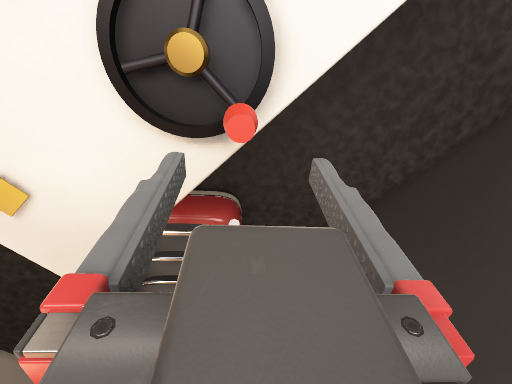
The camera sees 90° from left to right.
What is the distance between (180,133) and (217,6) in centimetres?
13.8

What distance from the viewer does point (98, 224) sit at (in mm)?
394

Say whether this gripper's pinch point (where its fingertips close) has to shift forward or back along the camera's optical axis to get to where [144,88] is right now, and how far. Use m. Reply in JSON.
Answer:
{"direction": "forward", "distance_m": 0.128}

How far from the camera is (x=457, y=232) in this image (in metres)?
0.929

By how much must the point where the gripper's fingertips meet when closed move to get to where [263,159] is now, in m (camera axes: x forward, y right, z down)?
(0.981, 0.038, -0.129)

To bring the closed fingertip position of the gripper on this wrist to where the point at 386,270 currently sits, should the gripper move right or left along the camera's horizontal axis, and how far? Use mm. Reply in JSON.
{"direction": "right", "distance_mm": 48}

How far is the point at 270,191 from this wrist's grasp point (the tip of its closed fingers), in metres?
1.062

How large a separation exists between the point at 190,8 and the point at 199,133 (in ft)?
0.407

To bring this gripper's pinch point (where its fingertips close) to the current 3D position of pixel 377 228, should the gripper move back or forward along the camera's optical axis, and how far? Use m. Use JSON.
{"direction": "back", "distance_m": 0.062}

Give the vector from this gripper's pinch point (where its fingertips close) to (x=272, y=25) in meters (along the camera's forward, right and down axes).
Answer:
(0.098, 0.022, -0.155)

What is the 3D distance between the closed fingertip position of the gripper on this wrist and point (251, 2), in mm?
189

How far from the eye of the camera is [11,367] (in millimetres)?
1653

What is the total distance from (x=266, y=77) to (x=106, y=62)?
17.0 cm

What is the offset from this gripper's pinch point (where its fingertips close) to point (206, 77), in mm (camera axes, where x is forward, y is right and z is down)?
(109, -49, -107)

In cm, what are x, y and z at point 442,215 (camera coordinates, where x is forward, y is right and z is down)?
(101.0, 73.1, 9.2)

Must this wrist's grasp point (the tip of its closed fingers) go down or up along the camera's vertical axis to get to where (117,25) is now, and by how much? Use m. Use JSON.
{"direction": "up", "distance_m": 0.156}

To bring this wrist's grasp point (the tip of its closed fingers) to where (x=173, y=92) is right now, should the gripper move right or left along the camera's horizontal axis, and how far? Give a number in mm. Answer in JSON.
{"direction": "left", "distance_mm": 91}

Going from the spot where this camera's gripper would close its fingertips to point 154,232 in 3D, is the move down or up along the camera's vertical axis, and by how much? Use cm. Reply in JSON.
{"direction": "down", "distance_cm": 3.3}

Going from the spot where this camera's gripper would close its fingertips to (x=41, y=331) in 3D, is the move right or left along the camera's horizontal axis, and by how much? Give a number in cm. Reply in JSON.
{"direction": "left", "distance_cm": 4.6}

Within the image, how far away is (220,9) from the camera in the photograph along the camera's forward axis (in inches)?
10.42
